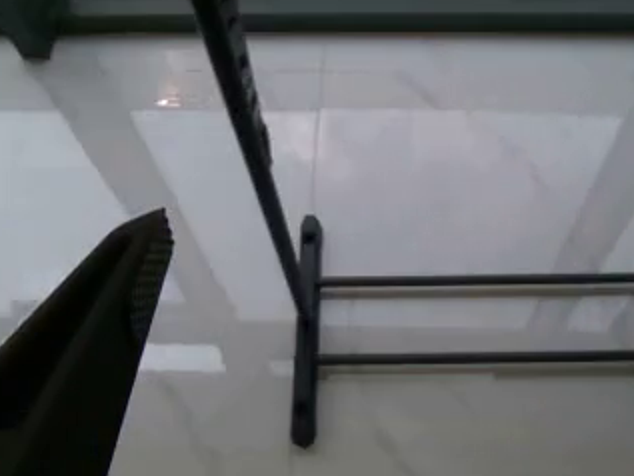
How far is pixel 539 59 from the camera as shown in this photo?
112.0 centimetres

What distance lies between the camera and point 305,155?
1060 millimetres

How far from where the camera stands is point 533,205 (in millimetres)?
1010

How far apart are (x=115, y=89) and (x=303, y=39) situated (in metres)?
0.327

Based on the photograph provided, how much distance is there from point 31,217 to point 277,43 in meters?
0.491

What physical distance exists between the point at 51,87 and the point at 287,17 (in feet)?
1.340

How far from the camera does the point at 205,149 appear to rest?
1.065 metres

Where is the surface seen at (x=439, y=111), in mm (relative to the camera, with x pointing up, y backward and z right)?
(213, -1087, 206)

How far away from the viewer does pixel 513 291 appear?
0.963 meters

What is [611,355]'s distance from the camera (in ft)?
2.983

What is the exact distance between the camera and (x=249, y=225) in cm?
101.1

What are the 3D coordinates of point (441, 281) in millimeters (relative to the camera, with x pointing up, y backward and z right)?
(-64, -963, 186)

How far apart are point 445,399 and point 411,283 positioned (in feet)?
0.572

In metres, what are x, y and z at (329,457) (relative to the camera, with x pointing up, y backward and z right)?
(-0.293, -0.875, 0.018)

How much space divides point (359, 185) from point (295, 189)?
101 millimetres

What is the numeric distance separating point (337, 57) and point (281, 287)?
0.428 m

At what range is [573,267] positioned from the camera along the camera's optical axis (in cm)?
96.9

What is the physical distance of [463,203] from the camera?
101.8 cm
